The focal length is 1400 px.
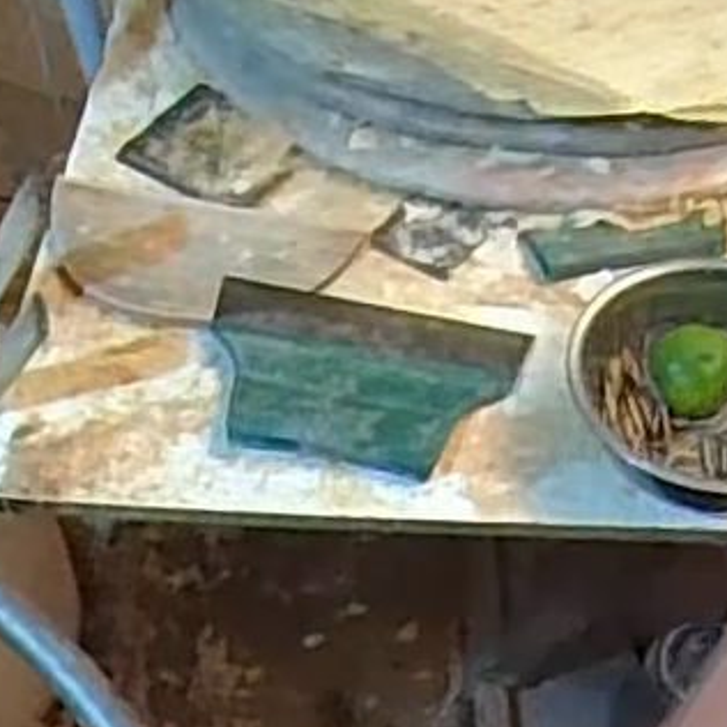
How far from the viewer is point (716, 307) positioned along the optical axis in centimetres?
83.2

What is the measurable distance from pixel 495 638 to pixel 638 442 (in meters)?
0.69

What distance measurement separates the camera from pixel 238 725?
1.43 m

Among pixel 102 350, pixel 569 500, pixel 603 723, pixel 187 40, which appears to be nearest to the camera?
pixel 569 500

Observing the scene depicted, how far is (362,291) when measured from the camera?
89.7 centimetres

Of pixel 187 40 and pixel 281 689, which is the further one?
pixel 281 689

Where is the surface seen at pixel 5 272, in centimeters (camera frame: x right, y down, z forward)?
(-21.8, -5.6, 87.7)

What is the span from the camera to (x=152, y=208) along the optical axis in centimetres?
94.8

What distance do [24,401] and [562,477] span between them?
0.32m

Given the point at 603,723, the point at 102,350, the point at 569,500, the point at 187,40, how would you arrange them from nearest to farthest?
1. the point at 569,500
2. the point at 102,350
3. the point at 187,40
4. the point at 603,723

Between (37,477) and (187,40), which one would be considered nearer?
(37,477)

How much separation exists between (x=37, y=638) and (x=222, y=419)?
252 millimetres

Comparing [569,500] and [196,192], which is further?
[196,192]

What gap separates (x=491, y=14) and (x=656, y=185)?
0.16 metres

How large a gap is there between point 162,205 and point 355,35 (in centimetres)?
17.5

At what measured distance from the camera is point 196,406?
853 millimetres

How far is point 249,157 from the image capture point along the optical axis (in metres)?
0.98

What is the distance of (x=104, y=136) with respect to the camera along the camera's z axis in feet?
3.33

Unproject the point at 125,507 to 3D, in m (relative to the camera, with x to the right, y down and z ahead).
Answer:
(-0.135, 0.082, 0.811)

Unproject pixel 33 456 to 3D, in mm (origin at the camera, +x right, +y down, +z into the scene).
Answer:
(-192, 54, 833)

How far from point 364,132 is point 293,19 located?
0.09 metres

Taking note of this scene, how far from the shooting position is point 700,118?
2.984 ft

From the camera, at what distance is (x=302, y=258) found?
0.92 m
